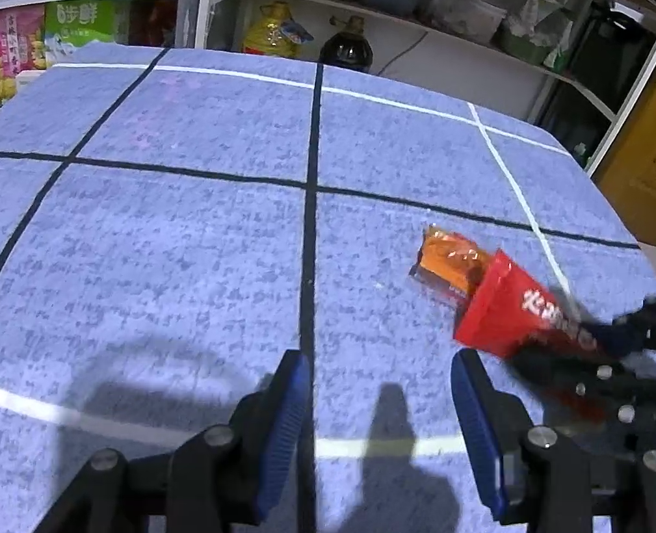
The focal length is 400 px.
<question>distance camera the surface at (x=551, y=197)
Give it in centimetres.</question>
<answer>Approx. 30 cm</answer>
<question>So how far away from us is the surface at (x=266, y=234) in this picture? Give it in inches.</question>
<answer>Approx. 8 in</answer>
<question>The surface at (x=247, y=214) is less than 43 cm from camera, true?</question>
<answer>Yes</answer>
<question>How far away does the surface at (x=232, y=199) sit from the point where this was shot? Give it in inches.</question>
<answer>Approx. 8 in</answer>
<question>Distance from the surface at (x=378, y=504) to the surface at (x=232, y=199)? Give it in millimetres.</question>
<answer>Approx. 165 mm</answer>
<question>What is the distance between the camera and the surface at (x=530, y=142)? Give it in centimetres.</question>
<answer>Approx. 37 cm</answer>
